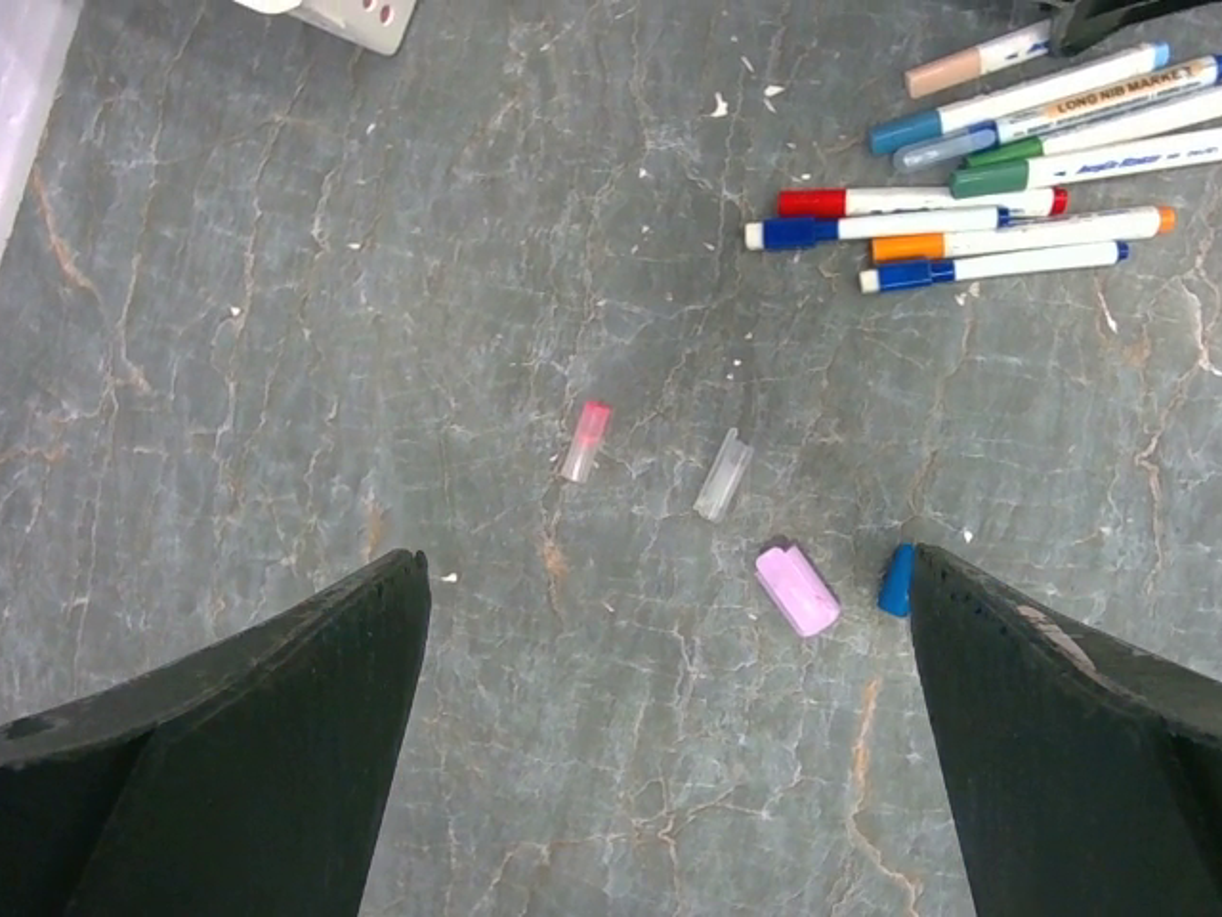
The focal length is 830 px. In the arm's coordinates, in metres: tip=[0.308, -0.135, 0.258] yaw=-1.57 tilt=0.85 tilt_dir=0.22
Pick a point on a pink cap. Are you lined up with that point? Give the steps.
Pink cap: at (789, 577)
Spot straight below the gripper: (794, 468)
Error right in the image ≈ -0.001 m
Error up in the image ≈ -0.049 m
Image right, in the arm's axes = (cos(yaw), sin(yaw)) = (cos(-1.57), sin(-1.57)) = (0.001, -1.000)
Image up, in the arm's axes = (-sin(yaw), cos(yaw)) = (1.000, 0.001)
Move = error right * image right + error up * image up = -0.001 * (0.001, -1.000) + (-0.049) * (1.000, 0.001) = (-0.049, 0.001) m
Target = tip + move = (0.308, -0.135) + (-0.049, 0.001) = (0.259, -0.134) m
Distance to move = sqrt((-0.049)^2 + 0.001^2) = 0.049 m
Lined up (within 0.02 m)? 0.049 >= 0.02, so no
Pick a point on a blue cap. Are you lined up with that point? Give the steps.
Blue cap: at (917, 125)
Spot straight below the gripper: (794, 468)
Error right in the image ≈ 0.053 m
Error up in the image ≈ 0.150 m
Image right, in the arm's axes = (cos(yaw), sin(yaw)) = (cos(-1.57), sin(-1.57)) = (0.001, -1.000)
Image up, in the arm's axes = (-sin(yaw), cos(yaw)) = (1.000, 0.001)
Move = error right * image right + error up * image up = 0.053 * (0.001, -1.000) + 0.150 * (1.000, 0.001) = (0.150, -0.053) m
Target = tip + move = (0.308, -0.135) + (0.150, -0.053) = (0.458, -0.188) m
Distance to move = sqrt(0.150^2 + (-0.053)^2) = 0.159 m
Lined up (within 0.02 m)? 0.159 >= 0.02, so no
